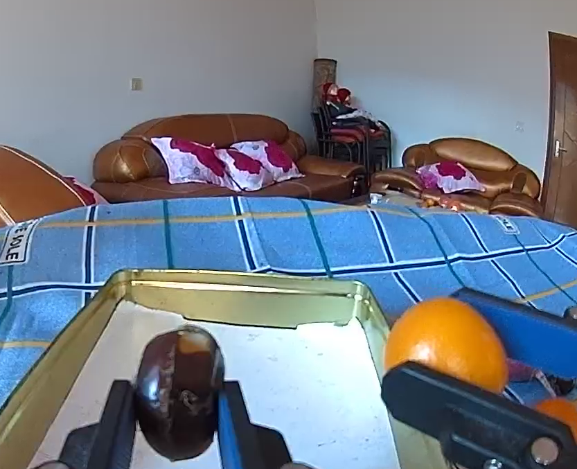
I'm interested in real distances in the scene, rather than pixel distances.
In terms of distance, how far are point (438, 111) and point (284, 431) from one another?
4314 mm

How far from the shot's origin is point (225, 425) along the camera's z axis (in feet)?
0.307

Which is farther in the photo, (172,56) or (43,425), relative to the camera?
(172,56)

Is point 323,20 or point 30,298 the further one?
point 323,20

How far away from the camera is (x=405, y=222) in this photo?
490 mm

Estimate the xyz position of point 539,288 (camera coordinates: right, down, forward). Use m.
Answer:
(0.313, 0.052, 0.451)

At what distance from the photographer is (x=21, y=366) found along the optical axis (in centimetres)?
23.8

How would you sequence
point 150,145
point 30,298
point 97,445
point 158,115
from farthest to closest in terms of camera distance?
point 158,115 → point 150,145 → point 30,298 → point 97,445

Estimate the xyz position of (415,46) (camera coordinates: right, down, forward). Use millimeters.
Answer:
(1407, -1926, 3973)

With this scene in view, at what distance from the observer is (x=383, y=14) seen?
159.45 inches

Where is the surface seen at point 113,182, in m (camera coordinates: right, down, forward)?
(-1.047, -0.336, 2.419)

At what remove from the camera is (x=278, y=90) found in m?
4.036

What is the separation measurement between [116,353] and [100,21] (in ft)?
9.081

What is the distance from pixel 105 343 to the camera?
26.4 cm

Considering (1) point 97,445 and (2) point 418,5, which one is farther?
(2) point 418,5

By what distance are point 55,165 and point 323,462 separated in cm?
258.4

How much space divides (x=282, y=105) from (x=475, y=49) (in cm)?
210.5

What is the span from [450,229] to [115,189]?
7.270ft

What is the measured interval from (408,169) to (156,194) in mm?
2346

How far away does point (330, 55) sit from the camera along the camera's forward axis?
176.63 inches

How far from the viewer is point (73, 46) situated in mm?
2222

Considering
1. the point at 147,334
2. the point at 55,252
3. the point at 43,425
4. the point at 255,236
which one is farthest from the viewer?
the point at 255,236

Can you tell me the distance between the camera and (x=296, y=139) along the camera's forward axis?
3.815 m
